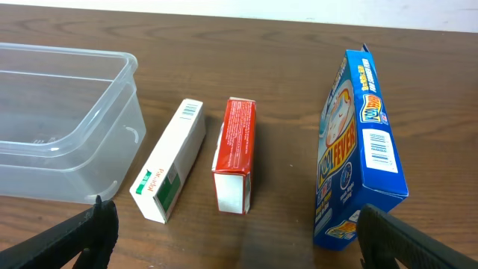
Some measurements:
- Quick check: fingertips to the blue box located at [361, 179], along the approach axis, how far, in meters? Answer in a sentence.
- The gripper's remaining advance to be level with the blue box located at [361, 179] is 0.044 meters.
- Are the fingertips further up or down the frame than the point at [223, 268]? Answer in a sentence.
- The fingertips are further up in the frame.
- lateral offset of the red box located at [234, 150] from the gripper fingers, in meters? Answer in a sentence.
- I need to move sideways to line up with the red box located at [234, 150], and the move is 0.002 meters to the left.
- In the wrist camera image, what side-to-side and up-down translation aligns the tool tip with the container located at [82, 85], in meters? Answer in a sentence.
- The lateral and vertical move bringing the gripper in line with the container located at [82, 85] is 0.182 meters to the left and 0.006 meters up.
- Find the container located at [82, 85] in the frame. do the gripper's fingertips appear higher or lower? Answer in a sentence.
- In the frame, the gripper's fingertips appear lower than the container located at [82, 85].
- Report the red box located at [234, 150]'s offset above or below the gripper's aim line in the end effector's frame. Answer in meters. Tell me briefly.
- The gripper should go 0.023 meters down.
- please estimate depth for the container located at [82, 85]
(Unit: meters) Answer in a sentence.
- From where the picture was taken, the container located at [82, 85] is about 0.281 meters away.
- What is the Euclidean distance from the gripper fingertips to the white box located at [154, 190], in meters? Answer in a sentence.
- Measured at the fingertips, my distance to the white box located at [154, 190] is 0.119 meters.
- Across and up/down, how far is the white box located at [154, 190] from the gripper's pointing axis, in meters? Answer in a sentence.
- It's 0.066 meters to the left and 0.050 meters down in the gripper's frame.
